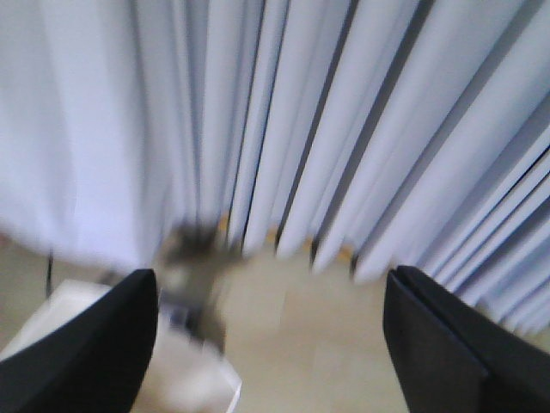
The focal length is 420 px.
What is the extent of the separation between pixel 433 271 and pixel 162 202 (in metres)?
0.72

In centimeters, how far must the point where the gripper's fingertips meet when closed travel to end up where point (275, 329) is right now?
109.1

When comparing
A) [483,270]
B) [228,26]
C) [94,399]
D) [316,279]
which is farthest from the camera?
[316,279]

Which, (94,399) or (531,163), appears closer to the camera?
(94,399)

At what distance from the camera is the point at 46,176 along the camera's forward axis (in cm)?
90.3

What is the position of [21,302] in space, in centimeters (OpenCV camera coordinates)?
(-65.5, 28.3, 109.2)

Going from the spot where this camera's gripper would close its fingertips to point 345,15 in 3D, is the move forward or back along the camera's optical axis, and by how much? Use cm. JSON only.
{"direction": "forward", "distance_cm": 60.4}

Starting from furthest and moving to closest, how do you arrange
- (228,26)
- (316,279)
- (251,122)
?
1. (316,279)
2. (251,122)
3. (228,26)

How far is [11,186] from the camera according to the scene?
94.5 centimetres

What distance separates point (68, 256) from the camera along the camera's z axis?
3.886 feet

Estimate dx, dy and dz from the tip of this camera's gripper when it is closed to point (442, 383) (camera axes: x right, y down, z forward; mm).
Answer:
(36, 12, -27)

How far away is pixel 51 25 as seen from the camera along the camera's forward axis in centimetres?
70.4

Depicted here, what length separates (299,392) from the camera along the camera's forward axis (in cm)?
106.6

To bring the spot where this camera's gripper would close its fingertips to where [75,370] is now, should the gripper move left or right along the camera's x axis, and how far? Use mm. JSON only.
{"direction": "left", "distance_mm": 34}

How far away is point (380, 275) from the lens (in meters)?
1.22

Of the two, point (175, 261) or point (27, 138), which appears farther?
point (175, 261)

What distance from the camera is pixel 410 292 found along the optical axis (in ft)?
0.35

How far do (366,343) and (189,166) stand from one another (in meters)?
0.68

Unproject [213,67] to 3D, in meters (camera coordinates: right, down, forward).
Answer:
(-0.120, -0.234, 0.802)

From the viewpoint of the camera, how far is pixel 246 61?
2.665 feet

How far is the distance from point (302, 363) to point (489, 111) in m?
0.75

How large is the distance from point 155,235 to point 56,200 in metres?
0.25

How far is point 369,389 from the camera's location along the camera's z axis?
1.10 meters

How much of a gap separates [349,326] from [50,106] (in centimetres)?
91.5

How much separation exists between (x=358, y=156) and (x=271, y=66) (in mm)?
310

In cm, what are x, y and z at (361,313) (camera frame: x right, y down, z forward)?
(24.0, 34.9, 122.5)

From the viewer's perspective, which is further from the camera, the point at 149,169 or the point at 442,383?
the point at 149,169
